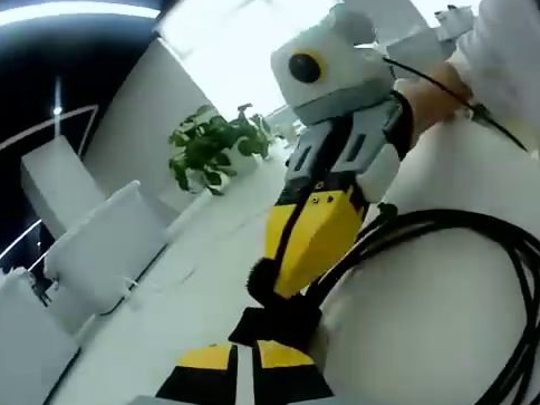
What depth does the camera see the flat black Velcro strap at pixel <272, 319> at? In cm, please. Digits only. 12.5
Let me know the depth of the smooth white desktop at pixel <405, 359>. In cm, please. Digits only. 8.2
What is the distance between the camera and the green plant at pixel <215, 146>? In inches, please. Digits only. 31.6
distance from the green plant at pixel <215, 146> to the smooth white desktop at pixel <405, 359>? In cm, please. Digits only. 81.3
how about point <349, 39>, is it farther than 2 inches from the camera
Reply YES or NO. YES
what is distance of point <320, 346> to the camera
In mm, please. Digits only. 121
